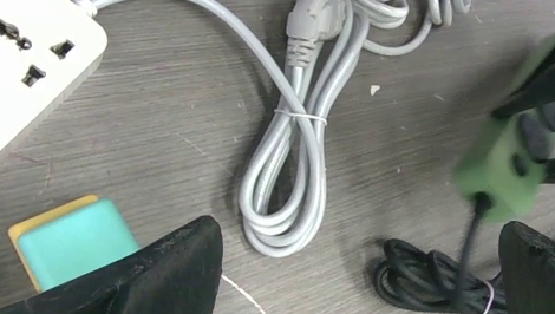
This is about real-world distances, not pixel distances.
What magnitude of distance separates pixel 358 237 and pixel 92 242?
7.07 inches

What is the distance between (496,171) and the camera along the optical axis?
29.1 centimetres

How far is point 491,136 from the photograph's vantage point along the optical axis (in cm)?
30.8

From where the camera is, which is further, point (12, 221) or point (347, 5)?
point (347, 5)

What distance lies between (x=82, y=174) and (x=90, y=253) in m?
0.067

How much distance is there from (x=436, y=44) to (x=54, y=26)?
0.279 meters

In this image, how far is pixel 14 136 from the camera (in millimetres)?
254

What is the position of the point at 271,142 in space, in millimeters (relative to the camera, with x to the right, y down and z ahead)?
(-3, -9, 307)

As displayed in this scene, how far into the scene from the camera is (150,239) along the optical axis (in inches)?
11.74

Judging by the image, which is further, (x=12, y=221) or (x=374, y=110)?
(x=374, y=110)

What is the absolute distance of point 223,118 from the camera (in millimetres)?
326

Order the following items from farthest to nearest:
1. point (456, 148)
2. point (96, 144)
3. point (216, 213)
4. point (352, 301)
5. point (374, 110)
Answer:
1. point (456, 148)
2. point (374, 110)
3. point (352, 301)
4. point (216, 213)
5. point (96, 144)

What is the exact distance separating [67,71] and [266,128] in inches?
4.67

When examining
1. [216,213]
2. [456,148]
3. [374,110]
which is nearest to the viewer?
[216,213]

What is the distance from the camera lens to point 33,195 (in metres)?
0.279

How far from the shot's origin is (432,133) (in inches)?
15.57

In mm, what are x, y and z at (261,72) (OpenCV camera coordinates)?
(-9, -55, 341)

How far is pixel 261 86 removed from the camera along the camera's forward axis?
1.114 feet

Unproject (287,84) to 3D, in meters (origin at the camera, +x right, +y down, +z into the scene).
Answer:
(0.007, -0.043, 0.310)

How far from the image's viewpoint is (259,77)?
340mm

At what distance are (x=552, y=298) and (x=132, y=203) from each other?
9.49 inches

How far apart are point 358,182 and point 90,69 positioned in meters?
0.182

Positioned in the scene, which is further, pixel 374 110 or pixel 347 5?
pixel 374 110
